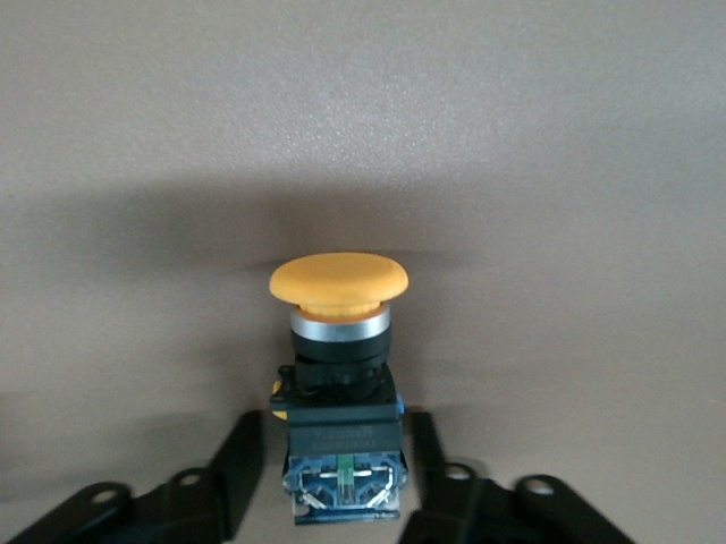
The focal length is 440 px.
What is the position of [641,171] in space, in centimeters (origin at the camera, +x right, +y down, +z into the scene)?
(9.1, -3.4, 14.4)

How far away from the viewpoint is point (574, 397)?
16.0 cm

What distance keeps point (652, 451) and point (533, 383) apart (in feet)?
0.194

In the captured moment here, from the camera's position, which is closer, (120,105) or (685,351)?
(120,105)

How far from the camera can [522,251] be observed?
0.146m

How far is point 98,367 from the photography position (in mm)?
143

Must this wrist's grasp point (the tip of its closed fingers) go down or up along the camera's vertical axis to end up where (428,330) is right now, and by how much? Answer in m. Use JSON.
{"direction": "up", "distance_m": 0.040}

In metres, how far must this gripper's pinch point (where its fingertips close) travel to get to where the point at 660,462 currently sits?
0.127

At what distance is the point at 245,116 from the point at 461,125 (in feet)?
0.216

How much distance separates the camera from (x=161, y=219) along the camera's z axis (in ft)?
0.443

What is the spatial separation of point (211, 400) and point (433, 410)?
0.078 meters

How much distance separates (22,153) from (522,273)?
15.9 cm

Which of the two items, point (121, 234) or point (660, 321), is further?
point (660, 321)

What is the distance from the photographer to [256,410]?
152 millimetres

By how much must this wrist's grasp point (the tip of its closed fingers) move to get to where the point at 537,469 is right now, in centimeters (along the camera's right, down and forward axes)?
(7.6, 1.5, 0.2)

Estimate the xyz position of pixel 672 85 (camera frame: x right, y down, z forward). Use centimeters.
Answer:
(9.8, -6.0, 13.9)

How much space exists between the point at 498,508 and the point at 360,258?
0.254 feet

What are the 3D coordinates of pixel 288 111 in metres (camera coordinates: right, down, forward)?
(-0.023, -0.049, 0.131)

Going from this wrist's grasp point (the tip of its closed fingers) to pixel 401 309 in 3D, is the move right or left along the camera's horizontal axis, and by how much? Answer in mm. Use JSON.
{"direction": "right", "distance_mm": 23}

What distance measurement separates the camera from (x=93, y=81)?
125 mm

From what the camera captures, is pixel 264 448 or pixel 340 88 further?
pixel 264 448

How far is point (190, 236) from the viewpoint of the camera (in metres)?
0.137

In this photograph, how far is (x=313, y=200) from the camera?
138mm

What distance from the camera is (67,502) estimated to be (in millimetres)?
103

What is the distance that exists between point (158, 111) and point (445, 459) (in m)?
0.131
